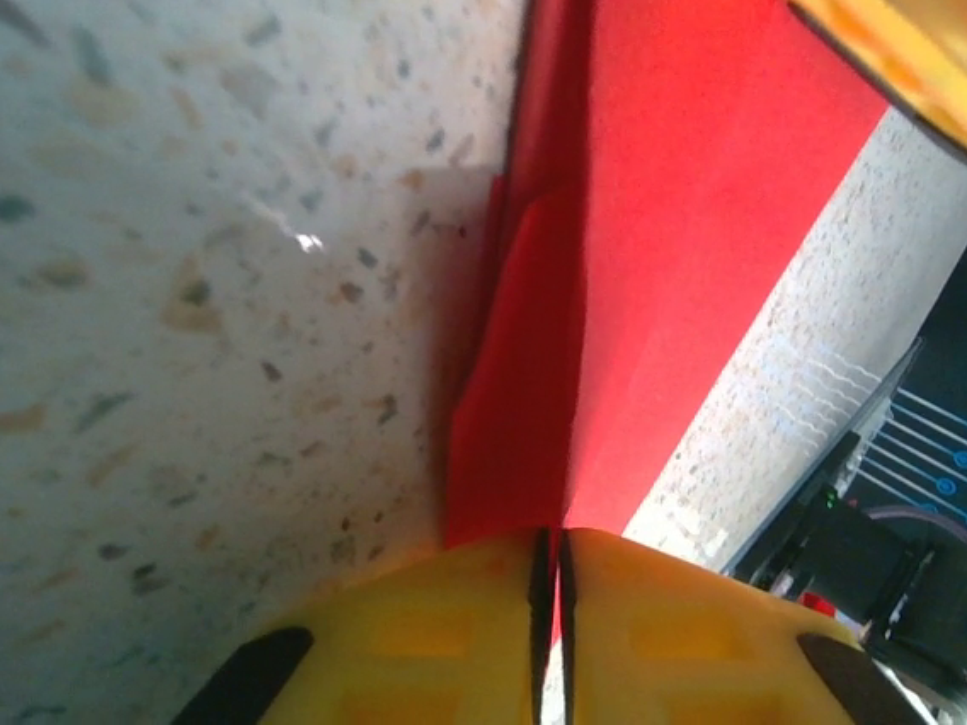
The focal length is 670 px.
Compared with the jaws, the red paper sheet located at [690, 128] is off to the right.
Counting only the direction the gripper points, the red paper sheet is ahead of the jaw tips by 1.8 cm.
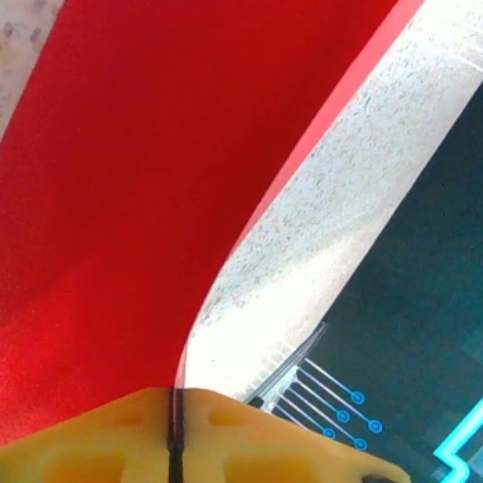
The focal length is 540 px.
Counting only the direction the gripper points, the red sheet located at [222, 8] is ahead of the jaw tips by 3.0 cm.
